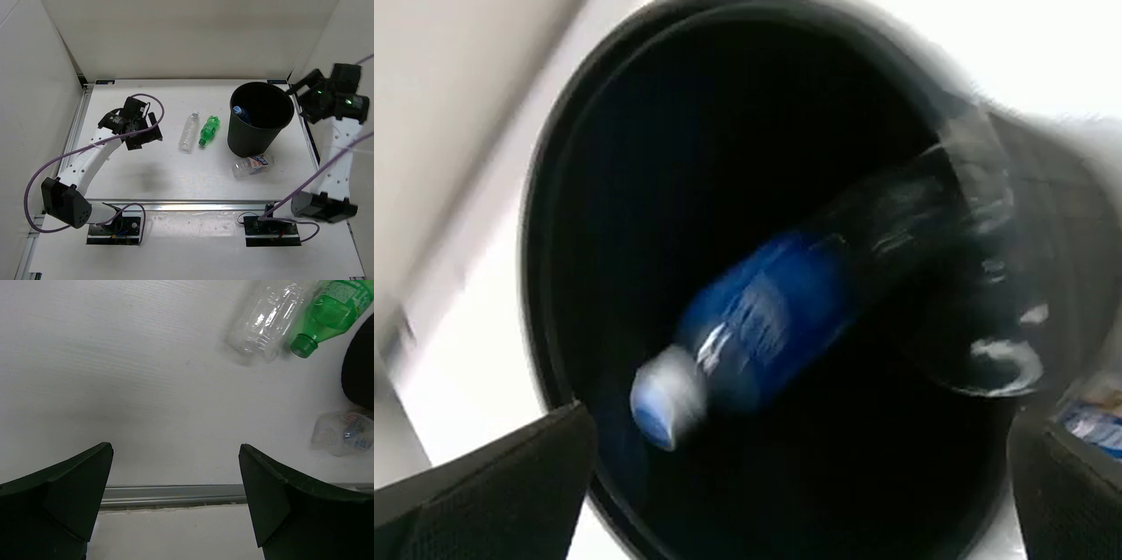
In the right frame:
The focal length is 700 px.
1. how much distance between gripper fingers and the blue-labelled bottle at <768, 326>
6.7 inches.
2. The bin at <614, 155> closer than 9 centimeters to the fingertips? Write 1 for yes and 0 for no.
0
